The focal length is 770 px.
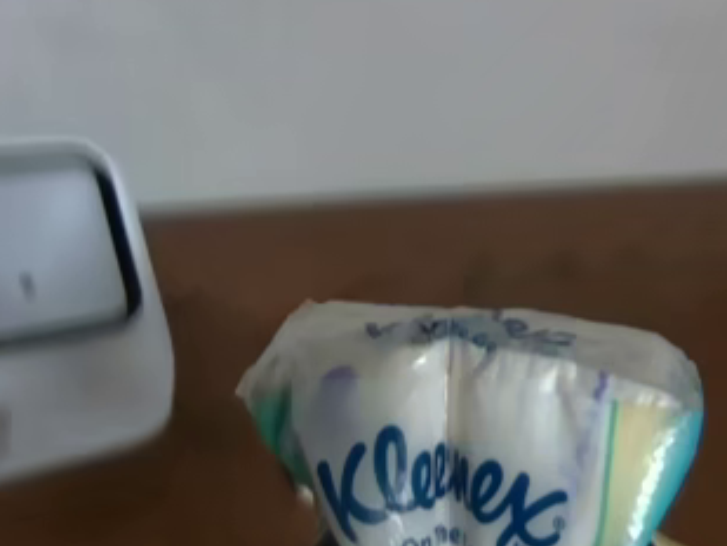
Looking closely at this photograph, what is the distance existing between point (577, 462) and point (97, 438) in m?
0.320

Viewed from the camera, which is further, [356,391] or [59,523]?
[59,523]

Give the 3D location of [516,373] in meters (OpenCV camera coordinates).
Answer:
(0.014, 0.009, 0.069)

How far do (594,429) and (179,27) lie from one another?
13.97 inches

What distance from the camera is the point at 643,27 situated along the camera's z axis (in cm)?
49.0

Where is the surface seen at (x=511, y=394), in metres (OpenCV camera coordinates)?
(0.014, 0.011, 0.068)

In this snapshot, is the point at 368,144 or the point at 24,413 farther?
the point at 368,144

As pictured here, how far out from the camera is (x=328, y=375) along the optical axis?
0.238 feet

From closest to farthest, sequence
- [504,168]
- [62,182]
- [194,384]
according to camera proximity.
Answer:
[62,182]
[194,384]
[504,168]

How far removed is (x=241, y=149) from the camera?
0.455 metres

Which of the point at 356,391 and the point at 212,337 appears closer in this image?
the point at 356,391

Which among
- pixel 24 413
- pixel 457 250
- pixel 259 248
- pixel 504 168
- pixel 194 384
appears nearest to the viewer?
pixel 24 413

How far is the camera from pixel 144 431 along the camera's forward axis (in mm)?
365

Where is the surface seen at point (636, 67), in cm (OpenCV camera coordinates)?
(19.3, -14.6, 52.0)

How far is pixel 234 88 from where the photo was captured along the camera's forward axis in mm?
418

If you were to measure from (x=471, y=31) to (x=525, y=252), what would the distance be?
165 mm

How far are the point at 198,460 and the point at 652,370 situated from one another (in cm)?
32.7

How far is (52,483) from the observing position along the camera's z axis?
348 millimetres

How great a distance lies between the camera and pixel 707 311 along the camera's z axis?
55.5cm

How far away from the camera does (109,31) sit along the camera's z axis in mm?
369

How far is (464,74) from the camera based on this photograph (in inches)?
18.39

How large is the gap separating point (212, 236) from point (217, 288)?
39mm

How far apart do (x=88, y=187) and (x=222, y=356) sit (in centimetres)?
11.2
